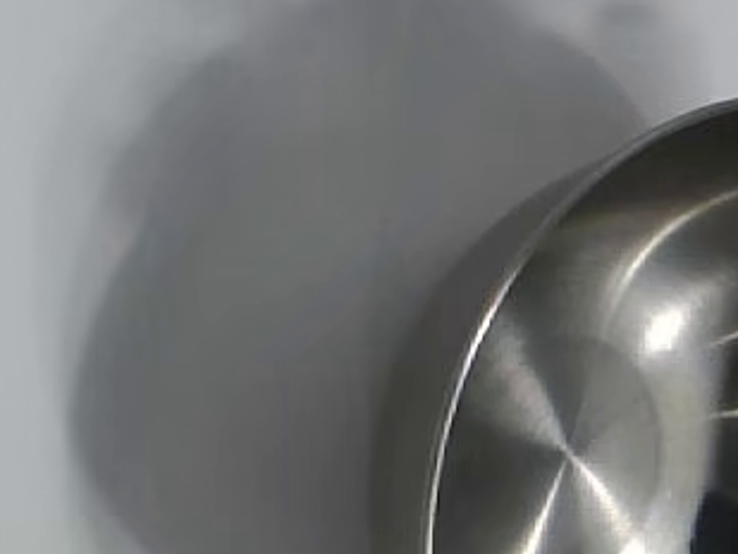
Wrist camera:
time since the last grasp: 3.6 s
Q1. Give the 3D distance separating the spot at pixel 543,22 and the bowl near 610,447.
A1. 13.5 centimetres.

Q2. What's the camera depth reading for the bowl near 610,447?
A2. 38.1 centimetres.

Q3. Not the pixel distance, the real one: how far is the spot at pixel 426,173 from the spot at pixel 271,156?
A3. 5.1 centimetres.

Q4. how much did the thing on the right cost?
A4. i can't tell its price from a photo.

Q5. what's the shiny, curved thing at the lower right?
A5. it looks like a metal bowl, probably stainless steel.

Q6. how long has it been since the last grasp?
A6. 3.6 s

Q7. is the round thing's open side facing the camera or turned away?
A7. facing the camera

